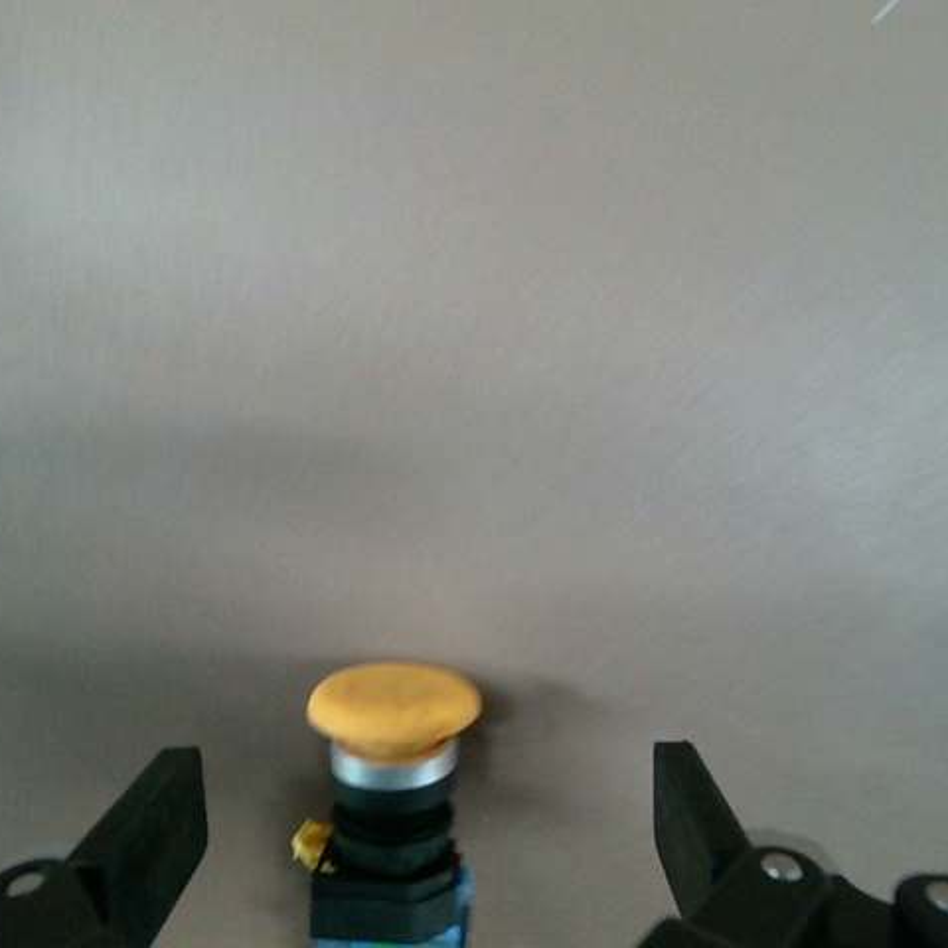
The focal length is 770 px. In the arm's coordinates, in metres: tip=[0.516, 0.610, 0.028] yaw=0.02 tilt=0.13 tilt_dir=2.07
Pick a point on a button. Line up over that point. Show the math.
Button: pixel (394, 792)
Spot straight below the gripper: (432, 746)
Error right in the picture ≈ -0.009 m
Error up in the picture ≈ -0.009 m
Picture right, in the arm's axes = (cos(yaw), sin(yaw)) = (cos(0.02), sin(0.02)) = (1.000, 0.020)
Picture up, in the arm's axes = (-sin(yaw), cos(yaw)) = (-0.020, 1.000)
Move = error right · picture right + error up · picture up = -0.009 · (1.000, 0.020) + (-0.009) · (-0.020, 1.000) = (-0.009, -0.009) m
Goal = tip + move = (0.516, 0.610) + (-0.009, -0.009) = (0.507, 0.601) m
Distance to move = √((-0.009)² + (-0.009)²) = 0.013 m
Lined up to begin with (within 0.02 m)? 0.013 < 0.02, so yes
